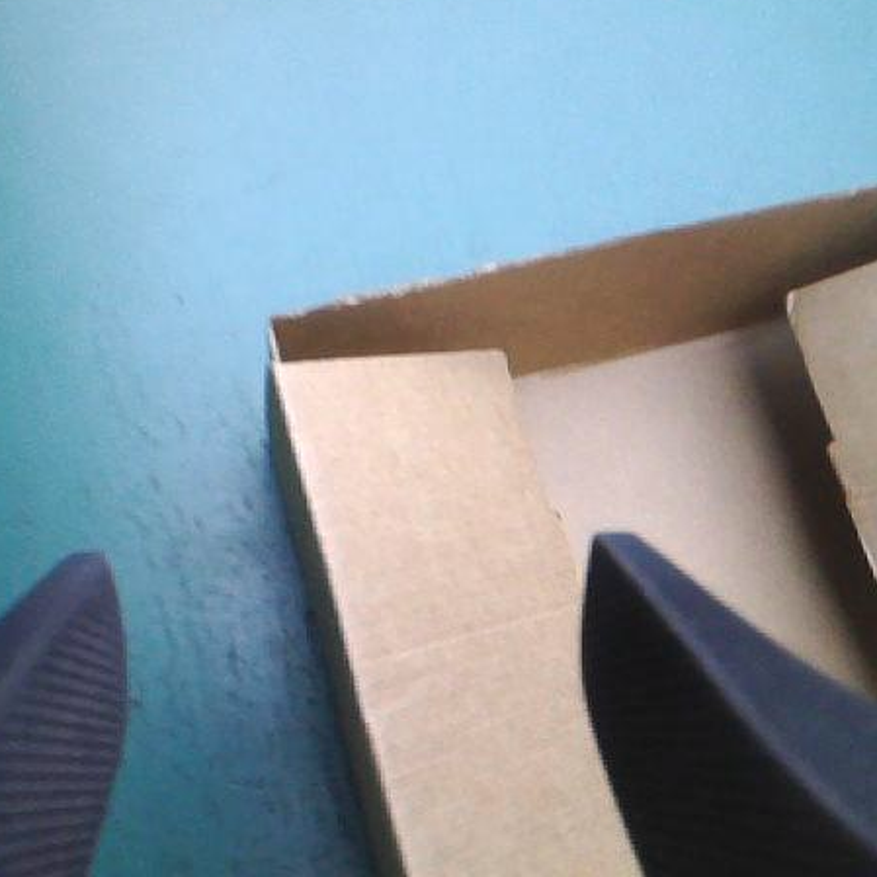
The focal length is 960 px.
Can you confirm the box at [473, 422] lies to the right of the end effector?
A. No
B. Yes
B
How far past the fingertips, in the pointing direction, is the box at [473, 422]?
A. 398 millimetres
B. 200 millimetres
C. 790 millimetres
B
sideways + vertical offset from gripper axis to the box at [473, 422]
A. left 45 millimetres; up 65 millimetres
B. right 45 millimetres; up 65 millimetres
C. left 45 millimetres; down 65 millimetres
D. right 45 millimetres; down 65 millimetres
D
